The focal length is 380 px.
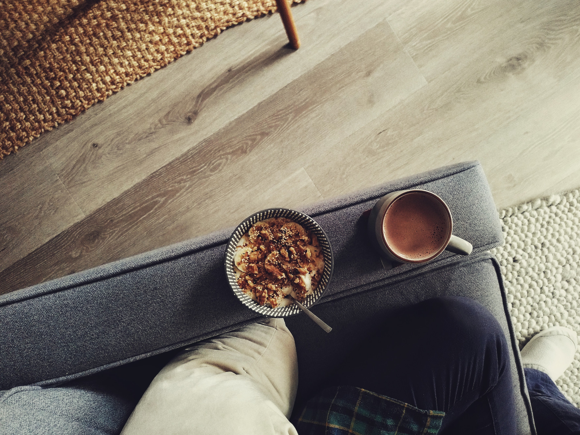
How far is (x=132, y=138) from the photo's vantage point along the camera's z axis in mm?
1228

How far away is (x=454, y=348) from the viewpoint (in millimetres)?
784

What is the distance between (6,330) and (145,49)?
2.94 feet

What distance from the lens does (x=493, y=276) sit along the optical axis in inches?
33.5

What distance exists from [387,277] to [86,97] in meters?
1.09

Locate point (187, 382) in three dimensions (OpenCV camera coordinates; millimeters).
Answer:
(-185, 300, 697)

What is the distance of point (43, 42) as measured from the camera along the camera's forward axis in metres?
1.23

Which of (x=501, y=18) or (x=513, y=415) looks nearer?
(x=513, y=415)

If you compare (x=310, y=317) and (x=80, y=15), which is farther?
(x=80, y=15)

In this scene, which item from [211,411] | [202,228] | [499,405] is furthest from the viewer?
[202,228]

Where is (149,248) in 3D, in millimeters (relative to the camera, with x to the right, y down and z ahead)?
(-442, 96, 1211)

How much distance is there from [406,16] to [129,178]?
1047 millimetres

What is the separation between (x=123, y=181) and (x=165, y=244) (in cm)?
24

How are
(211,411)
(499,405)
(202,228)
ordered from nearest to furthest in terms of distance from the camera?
(211,411), (499,405), (202,228)

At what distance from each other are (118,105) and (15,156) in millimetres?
362

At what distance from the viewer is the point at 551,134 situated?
1.23 metres

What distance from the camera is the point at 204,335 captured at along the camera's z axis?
30.1 inches

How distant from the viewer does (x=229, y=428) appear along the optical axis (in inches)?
24.8

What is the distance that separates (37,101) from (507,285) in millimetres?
1604

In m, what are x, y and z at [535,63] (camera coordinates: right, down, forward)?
(0.82, -0.51, 1.23)

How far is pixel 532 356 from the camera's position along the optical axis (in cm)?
114

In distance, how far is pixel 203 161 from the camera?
1.22m

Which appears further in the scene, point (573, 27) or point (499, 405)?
point (573, 27)
